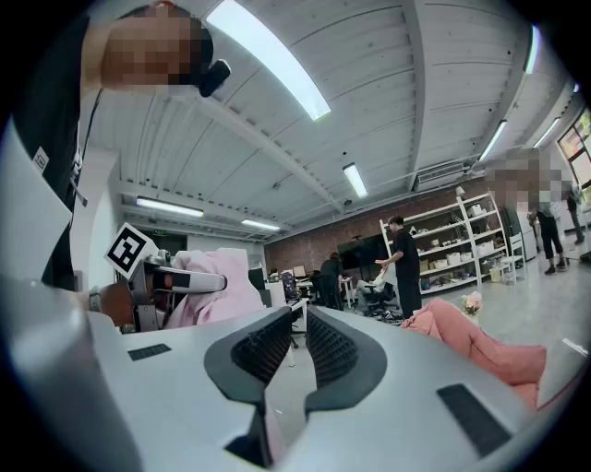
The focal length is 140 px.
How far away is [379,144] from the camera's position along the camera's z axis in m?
1.960

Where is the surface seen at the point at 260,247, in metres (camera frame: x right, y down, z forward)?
(-1.585, 0.418, 5.748)

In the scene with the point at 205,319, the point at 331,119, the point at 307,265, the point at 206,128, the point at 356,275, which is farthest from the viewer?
the point at 307,265

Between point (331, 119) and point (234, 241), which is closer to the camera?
point (331, 119)

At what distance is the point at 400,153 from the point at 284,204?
9.750ft

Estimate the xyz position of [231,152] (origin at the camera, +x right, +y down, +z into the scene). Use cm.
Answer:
(-101.5, -128.8, 179.9)

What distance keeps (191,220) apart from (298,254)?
3702mm

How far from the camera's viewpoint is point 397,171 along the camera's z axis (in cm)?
276.6

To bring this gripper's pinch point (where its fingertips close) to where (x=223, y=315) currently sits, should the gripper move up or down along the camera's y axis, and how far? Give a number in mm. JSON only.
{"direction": "down", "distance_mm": 60}

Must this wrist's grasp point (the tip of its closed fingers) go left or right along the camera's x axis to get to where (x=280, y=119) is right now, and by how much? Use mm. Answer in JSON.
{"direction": "left", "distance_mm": 224}

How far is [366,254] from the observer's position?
3.720 m

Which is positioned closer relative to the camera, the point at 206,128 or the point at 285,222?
the point at 206,128

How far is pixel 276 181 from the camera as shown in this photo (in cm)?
271.3

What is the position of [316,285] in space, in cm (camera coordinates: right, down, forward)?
(44.9, 121.3, 342.2)

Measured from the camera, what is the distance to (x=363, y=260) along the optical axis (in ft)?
12.299

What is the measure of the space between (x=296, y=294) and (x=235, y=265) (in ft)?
5.764

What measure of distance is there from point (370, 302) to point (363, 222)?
7.582ft

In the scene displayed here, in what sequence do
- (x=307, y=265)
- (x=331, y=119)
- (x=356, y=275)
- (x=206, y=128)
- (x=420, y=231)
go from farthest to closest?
(x=307, y=265) → (x=356, y=275) → (x=420, y=231) → (x=331, y=119) → (x=206, y=128)

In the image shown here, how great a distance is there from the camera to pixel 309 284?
4075 mm

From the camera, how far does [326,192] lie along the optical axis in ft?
10.707

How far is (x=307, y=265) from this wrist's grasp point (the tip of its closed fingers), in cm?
491.7

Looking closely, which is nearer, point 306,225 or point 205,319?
point 205,319

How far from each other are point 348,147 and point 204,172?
2.515m

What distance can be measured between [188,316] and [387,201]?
459.5 cm

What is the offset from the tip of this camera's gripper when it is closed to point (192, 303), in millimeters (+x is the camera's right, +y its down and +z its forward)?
(-160, 52, 71)

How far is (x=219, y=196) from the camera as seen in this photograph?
2.847 m

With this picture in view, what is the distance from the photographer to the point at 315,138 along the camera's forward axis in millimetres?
1831
